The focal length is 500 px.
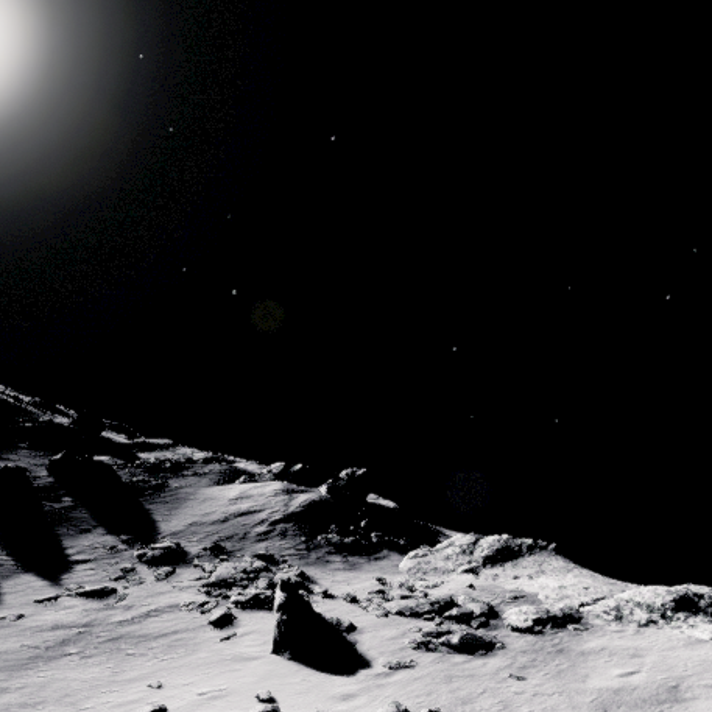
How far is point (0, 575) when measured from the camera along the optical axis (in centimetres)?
2528

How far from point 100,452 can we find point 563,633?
4970 cm

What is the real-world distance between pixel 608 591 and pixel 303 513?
2064 centimetres

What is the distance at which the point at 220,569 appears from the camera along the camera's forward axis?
87.0 feet

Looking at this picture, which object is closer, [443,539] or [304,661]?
[304,661]

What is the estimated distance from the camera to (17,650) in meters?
18.2

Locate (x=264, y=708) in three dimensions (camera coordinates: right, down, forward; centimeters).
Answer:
(-242, 941, 1234)

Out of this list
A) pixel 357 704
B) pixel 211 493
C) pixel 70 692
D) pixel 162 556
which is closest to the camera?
pixel 357 704

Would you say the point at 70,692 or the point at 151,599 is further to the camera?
the point at 151,599

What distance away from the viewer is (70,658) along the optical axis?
17.6 meters

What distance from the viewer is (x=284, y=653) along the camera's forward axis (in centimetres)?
1651

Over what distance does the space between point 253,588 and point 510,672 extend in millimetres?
14129

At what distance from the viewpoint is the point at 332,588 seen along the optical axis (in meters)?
25.1

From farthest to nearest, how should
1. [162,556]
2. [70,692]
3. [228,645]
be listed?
[162,556], [228,645], [70,692]

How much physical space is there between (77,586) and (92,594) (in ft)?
4.87

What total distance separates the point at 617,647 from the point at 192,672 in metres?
14.3

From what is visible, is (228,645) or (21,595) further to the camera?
(21,595)

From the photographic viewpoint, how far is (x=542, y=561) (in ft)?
91.1

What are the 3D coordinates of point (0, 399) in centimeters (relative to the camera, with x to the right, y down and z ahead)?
(-4315, 616, 6000)

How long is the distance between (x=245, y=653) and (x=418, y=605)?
7230 millimetres

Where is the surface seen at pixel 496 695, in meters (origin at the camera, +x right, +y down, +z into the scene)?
(3.77, 9.30, 12.68)

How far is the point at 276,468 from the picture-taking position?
46883 mm

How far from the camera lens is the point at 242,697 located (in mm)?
13779
